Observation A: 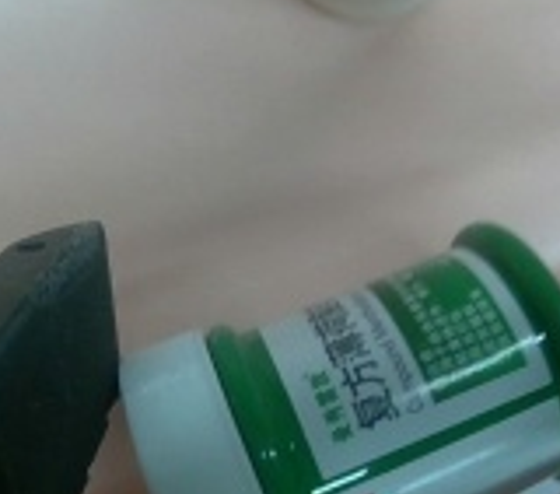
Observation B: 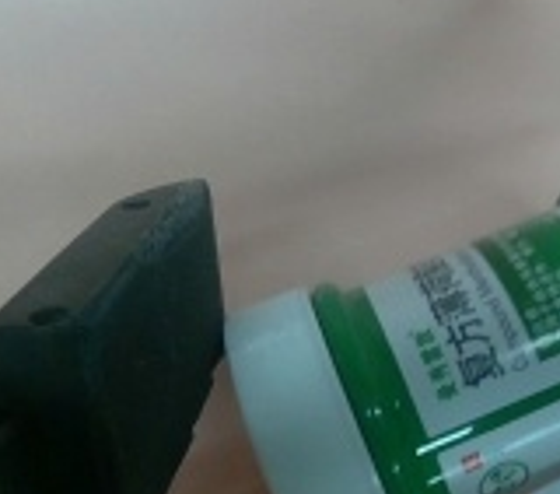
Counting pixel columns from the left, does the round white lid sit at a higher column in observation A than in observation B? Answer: no
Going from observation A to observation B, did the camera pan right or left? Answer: left
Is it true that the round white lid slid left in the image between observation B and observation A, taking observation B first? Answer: yes
